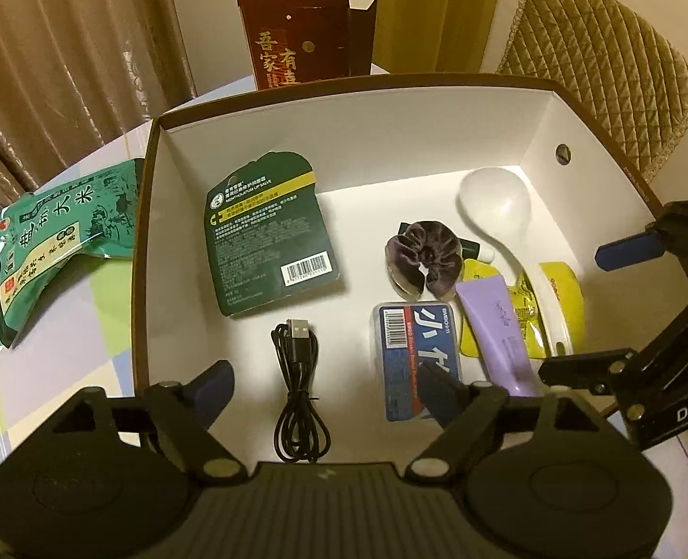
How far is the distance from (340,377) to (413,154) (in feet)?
0.653

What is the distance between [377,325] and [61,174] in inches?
16.78

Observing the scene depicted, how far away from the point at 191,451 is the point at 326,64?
0.323m

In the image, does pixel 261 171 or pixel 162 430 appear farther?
pixel 261 171

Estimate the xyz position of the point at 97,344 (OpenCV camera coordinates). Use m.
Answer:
(-0.203, 0.054, 0.239)

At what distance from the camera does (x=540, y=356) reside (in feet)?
0.790

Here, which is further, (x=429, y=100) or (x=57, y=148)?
(x=57, y=148)

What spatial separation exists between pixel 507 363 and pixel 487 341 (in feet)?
0.070

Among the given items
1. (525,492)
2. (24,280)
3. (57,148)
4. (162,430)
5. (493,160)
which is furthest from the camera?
(57,148)

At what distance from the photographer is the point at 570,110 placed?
246 mm

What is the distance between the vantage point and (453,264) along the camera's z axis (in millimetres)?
248

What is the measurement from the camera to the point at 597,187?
24.5 cm

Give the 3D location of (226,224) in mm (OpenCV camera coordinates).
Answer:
(-86, -40, 248)

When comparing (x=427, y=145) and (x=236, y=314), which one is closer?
(x=236, y=314)

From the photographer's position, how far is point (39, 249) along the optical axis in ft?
0.750

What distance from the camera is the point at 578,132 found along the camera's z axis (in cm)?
24.7

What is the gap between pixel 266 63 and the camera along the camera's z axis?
29.6 cm

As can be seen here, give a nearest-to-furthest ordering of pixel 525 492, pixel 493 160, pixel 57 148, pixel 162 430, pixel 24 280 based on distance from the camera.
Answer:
pixel 525 492 < pixel 162 430 < pixel 24 280 < pixel 493 160 < pixel 57 148

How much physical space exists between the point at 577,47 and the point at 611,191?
20.16 inches

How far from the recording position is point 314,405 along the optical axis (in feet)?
0.751

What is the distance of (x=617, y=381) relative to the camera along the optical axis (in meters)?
0.109

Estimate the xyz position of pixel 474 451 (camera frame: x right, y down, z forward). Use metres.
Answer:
(0.030, 0.038, 0.069)

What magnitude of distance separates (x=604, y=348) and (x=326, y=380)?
0.799 ft
